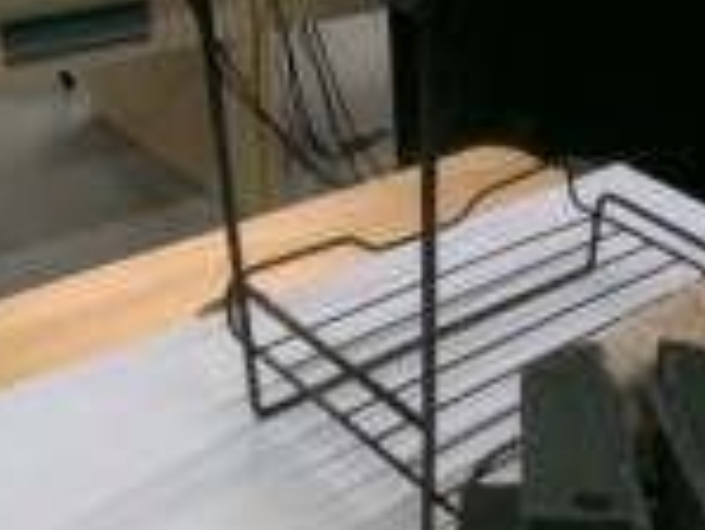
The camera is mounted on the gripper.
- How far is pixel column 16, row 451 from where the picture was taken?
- 40.0 cm
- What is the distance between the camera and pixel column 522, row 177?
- 63.3 cm
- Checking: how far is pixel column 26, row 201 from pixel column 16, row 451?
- 154.3 cm
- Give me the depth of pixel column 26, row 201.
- 187.6 cm
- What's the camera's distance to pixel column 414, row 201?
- 61.6 cm
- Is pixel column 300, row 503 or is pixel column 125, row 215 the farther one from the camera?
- pixel column 125, row 215
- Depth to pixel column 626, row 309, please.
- 48.2 cm
